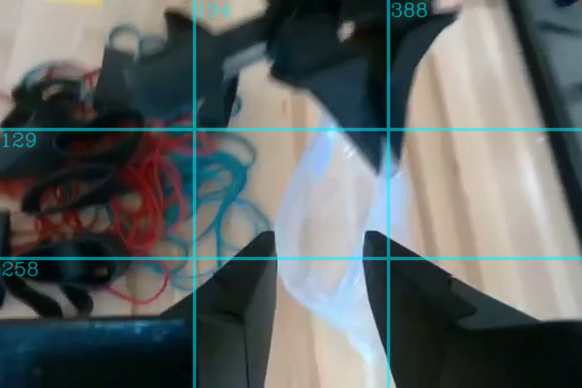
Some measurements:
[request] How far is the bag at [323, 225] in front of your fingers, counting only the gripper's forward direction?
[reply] Approximately 0.167 m.
